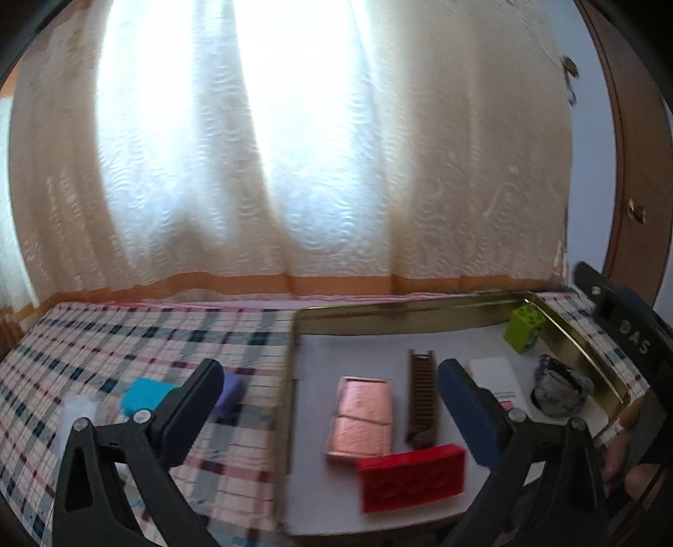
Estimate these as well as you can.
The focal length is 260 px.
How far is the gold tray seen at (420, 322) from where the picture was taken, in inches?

9.9 inches

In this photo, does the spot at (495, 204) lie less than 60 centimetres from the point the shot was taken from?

Yes

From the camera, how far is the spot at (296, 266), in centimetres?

34.5 centimetres

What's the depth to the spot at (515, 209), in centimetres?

27.9 centimetres

